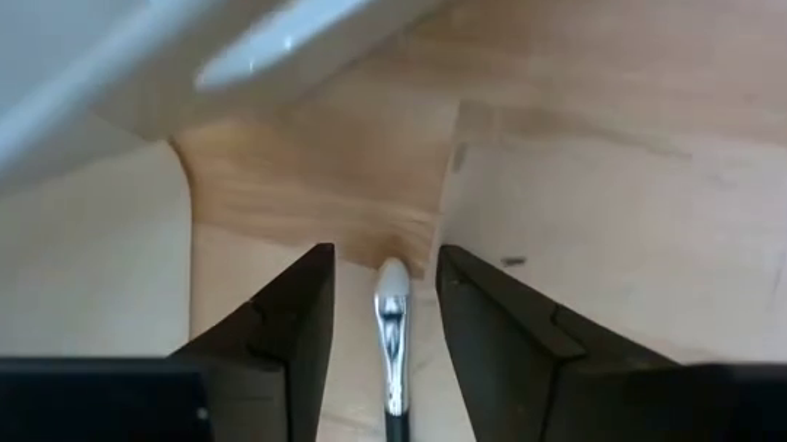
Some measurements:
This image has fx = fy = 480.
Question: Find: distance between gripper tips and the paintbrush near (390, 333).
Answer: 2.2 centimeters.

